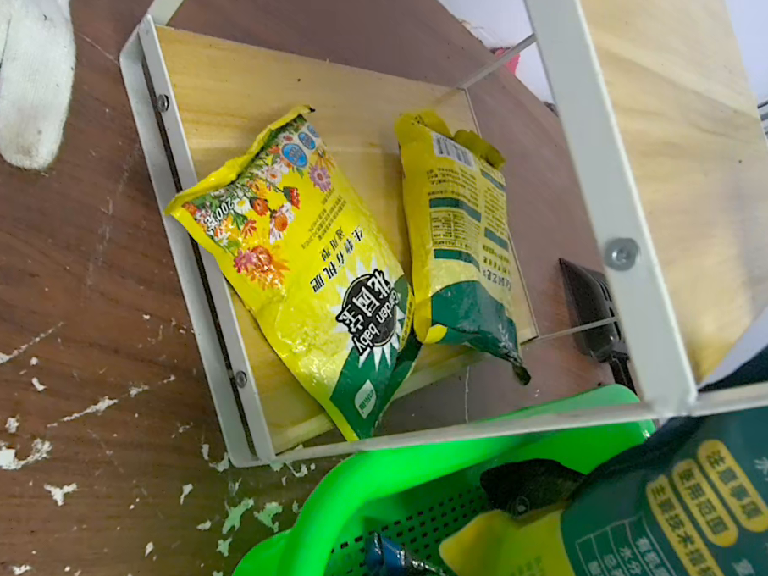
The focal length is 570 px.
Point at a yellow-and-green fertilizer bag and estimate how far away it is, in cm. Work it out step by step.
Pixel: (290, 233)
Opposite edges: (236, 158), (406, 375)
Span in pixels = √((406 − 236)² + (375 − 158)²) = 276 px
True span ≈ 13.8 cm
Distance = focal length × true span / span in pixels = 570 × 13.8 / 276 = 28.5 cm
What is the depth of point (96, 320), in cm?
25.4
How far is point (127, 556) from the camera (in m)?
0.24
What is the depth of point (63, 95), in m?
0.25
